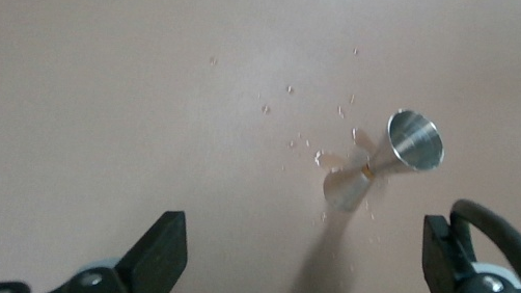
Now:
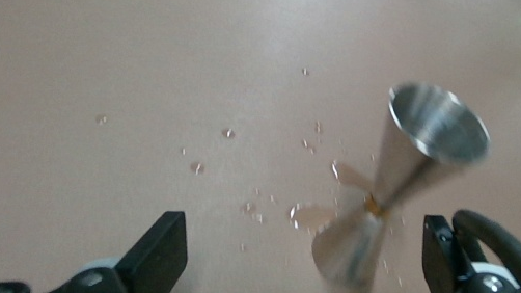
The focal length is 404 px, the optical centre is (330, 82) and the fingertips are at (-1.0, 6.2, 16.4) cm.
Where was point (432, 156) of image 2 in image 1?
[402, 160]
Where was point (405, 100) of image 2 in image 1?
[403, 116]
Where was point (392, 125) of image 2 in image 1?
[387, 135]
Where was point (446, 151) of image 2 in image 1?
[412, 160]
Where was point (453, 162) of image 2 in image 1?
[413, 167]
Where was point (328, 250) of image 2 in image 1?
[333, 185]
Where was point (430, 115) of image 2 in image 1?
[415, 130]
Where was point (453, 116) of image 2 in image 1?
[429, 135]
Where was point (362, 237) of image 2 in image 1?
[355, 185]
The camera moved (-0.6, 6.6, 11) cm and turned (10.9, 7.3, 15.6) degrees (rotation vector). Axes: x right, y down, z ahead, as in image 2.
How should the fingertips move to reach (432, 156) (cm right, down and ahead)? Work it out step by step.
Match in image 1: (402, 160)
Lens distortion: small
Corrected for the turn = (402, 160) rotated by (-10.9, -7.3, -15.6) degrees = (382, 224)
Parallax in y = 224 - 156 = 68 px
Pixels from centre = 224 - 82 = 142 px
Depth = (focal length · move down - pixels from centre · move ahead) / parallax = (404 · 6.6 - 142 · 11) / 68 = (2666.4 - 1562) / 68 = 1104.4 / 68 = 16.2 cm
Right of the camera = (x - centre x) · depth / focal length = (432 - 330) · 16.2 / 404 = 4.1 cm
Down from the camera = (y - centre y) · depth / focal length = (156 - 82) · 16.2 / 404 = 3.0 cm
From the fingertips = (right, down, depth) - fingertips = (4.1, 3.0, 16.2) - (-1.0, 6.2, 16.4) = (5.1, -3.2, -0.2) cm
Between the fingers? no
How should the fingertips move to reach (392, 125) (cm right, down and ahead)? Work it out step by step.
Match in image 1: (387, 135)
Lens distortion: small
Corrected for the turn = (387, 135) rotated by (-10.9, -7.3, -15.6) degrees = (360, 203)
Parallax in y = 203 - 125 = 78 px
Pixels from centre = 203 - 82 = 121 px
Depth = (focal length · move down - pixels from centre · move ahead) / parallax = (404 · 6.6 - 121 · 11) / 78 = (2666.4 - 1331) / 78 = 1335.4 / 78 = 17.1 cm
Right of the camera = (x - centre x) · depth / focal length = (392 - 330) · 17.1 / 404 = 2.6 cm
Down from the camera = (y - centre y) · depth / focal length = (125 - 82) · 17.1 / 404 = 1.8 cm
From the fingertips = (right, down, depth) - fingertips = (2.6, 1.8, 17.1) - (-1.0, 6.2, 16.4) = (3.6, -4.4, 0.7) cm
Between the fingers? no
